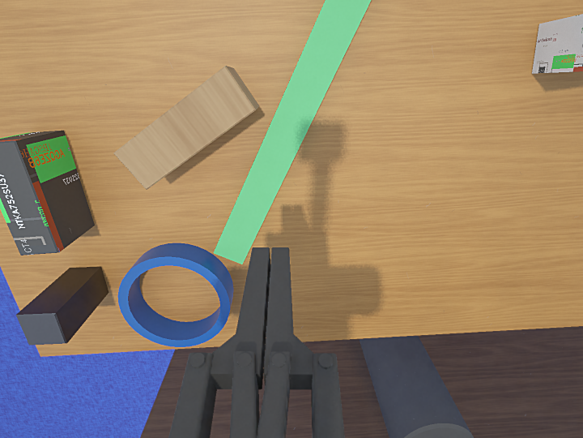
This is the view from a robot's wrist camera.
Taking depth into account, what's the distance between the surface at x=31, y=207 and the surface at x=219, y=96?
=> 14 centimetres
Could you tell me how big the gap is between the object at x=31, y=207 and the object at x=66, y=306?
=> 4 centimetres
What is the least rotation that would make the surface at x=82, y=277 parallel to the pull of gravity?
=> 0 degrees
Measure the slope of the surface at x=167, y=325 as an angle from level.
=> 90 degrees
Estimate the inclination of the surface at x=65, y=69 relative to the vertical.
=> 90 degrees
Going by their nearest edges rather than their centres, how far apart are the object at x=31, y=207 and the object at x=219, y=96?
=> 5 centimetres
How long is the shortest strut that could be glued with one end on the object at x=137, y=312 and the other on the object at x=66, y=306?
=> 2 centimetres
